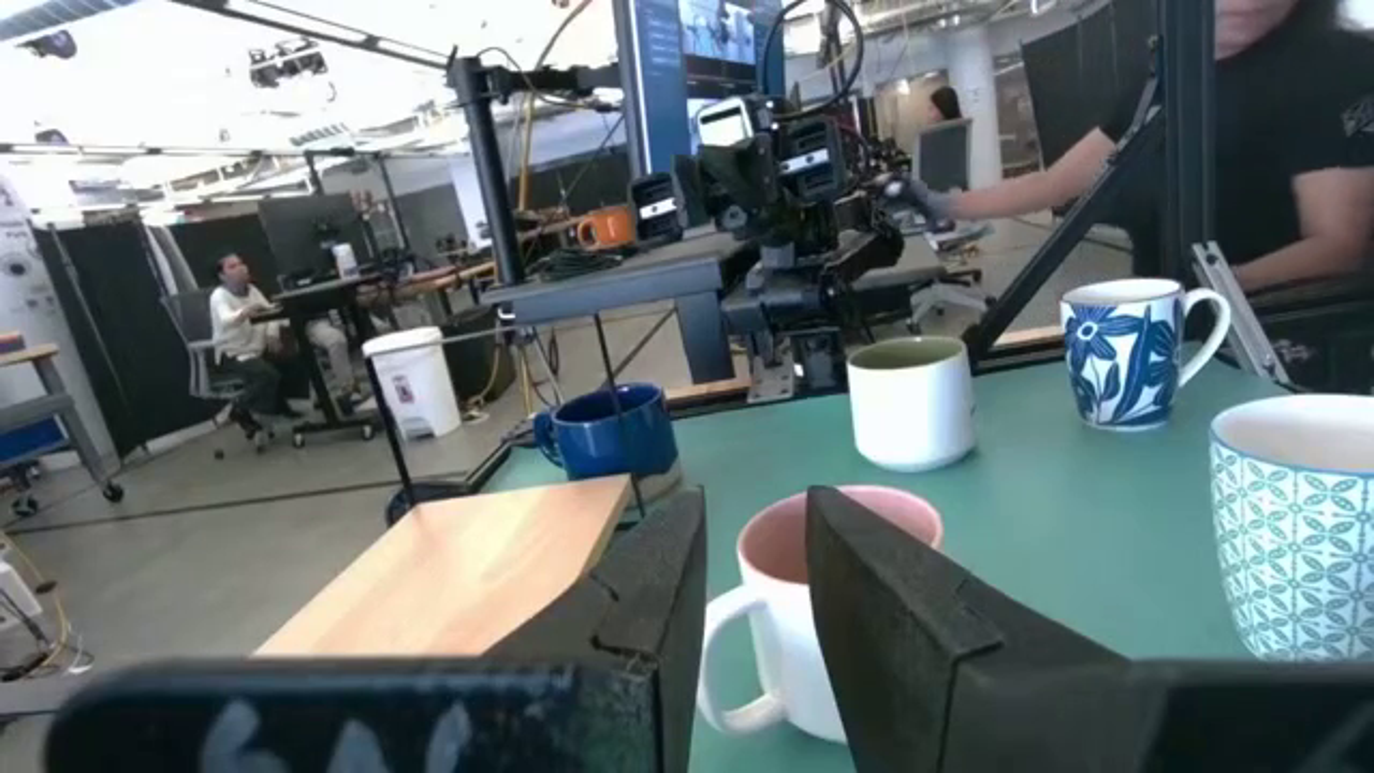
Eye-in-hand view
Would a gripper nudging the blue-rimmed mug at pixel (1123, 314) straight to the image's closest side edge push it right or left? Right
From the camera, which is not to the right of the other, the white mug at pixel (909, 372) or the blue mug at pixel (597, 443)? The blue mug
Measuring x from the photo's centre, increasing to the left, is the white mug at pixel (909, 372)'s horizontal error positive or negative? Negative
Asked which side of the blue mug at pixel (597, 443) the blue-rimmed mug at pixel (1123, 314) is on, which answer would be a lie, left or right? Left
